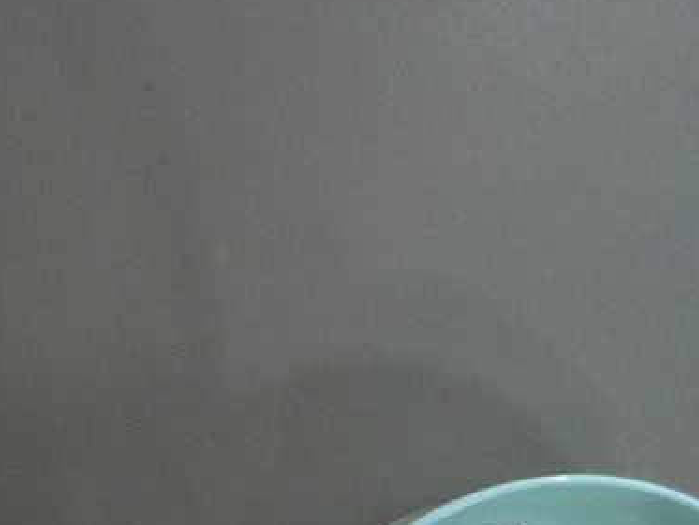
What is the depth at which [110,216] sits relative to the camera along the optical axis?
0.606 ft

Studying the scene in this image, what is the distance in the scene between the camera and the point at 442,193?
20.4cm

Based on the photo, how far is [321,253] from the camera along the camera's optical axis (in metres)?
0.195

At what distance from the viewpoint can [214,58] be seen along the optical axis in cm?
19.5

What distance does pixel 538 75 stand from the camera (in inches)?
8.46

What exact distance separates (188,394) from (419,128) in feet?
0.268

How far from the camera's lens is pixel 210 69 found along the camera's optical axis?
7.67 inches

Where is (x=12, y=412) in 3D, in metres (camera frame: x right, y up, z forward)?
(-0.071, -0.032, 0.174)

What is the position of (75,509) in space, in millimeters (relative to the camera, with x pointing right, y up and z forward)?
(-57, -52, 175)

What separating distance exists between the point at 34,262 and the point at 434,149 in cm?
9.5

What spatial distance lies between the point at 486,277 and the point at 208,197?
0.067 meters

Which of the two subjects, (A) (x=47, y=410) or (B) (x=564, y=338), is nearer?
(A) (x=47, y=410)

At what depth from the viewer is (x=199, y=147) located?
192mm

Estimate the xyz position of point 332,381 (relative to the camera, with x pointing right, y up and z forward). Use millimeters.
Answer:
(-4, -26, 192)

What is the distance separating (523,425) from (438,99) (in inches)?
3.09

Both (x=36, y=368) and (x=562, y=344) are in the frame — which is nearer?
(x=36, y=368)

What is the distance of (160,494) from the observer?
179mm

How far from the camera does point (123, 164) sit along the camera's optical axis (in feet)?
0.614

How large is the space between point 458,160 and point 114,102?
0.265 ft

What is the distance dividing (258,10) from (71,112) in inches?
1.95

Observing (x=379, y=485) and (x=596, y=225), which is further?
(x=596, y=225)
